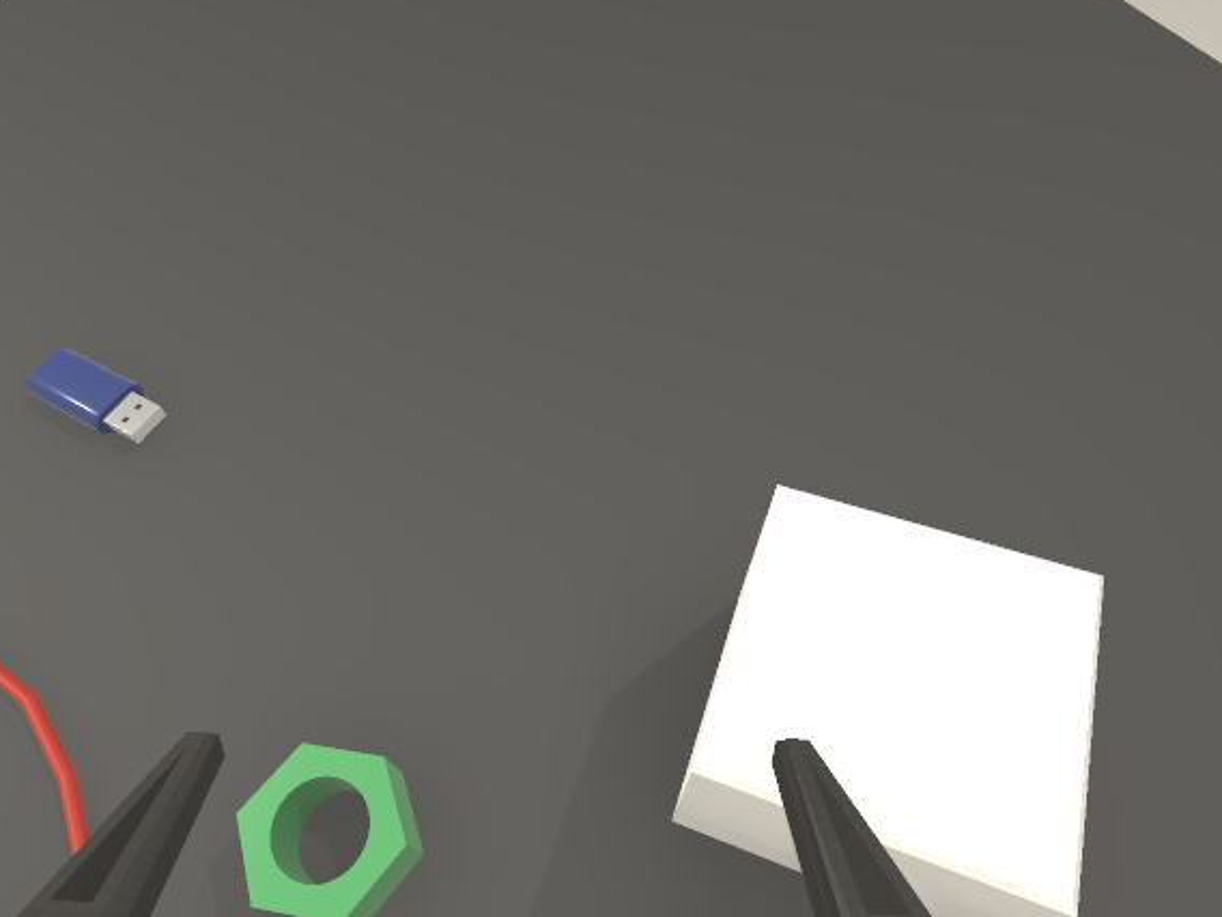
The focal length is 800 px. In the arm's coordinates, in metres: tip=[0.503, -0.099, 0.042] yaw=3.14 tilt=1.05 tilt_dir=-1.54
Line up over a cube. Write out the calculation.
Cube: at (911, 704)
Going straight down, the gripper lands at: (534, 814)
Offset right in the image ≈ 0.065 m
Offset up in the image ≈ 0.009 m
Image right, in the arm's axes = (cos(yaw), sin(yaw)) = (cos(3.14), sin(3.14)) = (-1.000, 0.002)
Image up, in the arm's axes = (-sin(yaw), cos(yaw)) = (-0.002, -1.000)
Move = offset right × image right + offset up × image up = 0.065 × (-1.000, 0.002) + 0.009 × (-0.002, -1.000) = (-0.065, -0.009) m
Target = tip + move = (0.503, -0.099) + (-0.065, -0.009) = (0.438, -0.108) m
Distance to move = √((-0.065)² + (-0.009)²) = 0.066 m
Lined up before moving (within 0.02 m)? 0.066 ≥ 0.02, so no
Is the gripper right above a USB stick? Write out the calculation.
USB stick: at (95, 394)
Going straight down, the gripper lands at: (534, 814)
Offset right in the image ≈ -0.132 m
Offset up in the image ≈ 0.115 m
Image right, in the arm's axes = (cos(yaw), sin(yaw)) = (cos(3.14), sin(3.14)) = (-1.000, 0.002)
Image up, in the arm's axes = (-sin(yaw), cos(yaw)) = (-0.002, -1.000)
Move = offset right × image right + offset up × image up = -0.132 × (-1.000, 0.002) + 0.115 × (-0.002, -1.000) = (0.132, -0.115) m
Target = tip + move = (0.503, -0.099) + (0.132, -0.115) = (0.635, -0.214) m
Distance to move = √(0.132² + (-0.115)²) = 0.175 m
Lined up (within 0.02 m)? 0.175 ≥ 0.02, so no
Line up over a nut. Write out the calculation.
Nut: at (285, 823)
Going straight down, the gripper lands at: (534, 814)
Offset right in the image ≈ -0.053 m
Offset up in the image ≈ -0.003 m
Image right, in the arm's axes = (cos(yaw), sin(yaw)) = (cos(3.14), sin(3.14)) = (-1.000, 0.002)
Image up, in the arm's axes = (-sin(yaw), cos(yaw)) = (-0.002, -1.000)
Move = offset right × image right + offset up × image up = -0.053 × (-1.000, 0.002) + (-0.003) × (-0.002, -1.000) = (0.053, 0.003) m
Target = tip + move = (0.503, -0.099) + (0.053, 0.003) = (0.556, -0.096) m
Distance to move = √(0.053² + 0.003²) = 0.053 m
Lined up before moving (within 0.02 m)? 0.053 ≥ 0.02, so no
